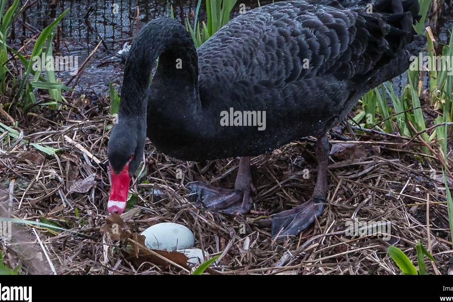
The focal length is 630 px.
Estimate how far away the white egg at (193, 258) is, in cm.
293.4
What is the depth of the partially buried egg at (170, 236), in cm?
294.5
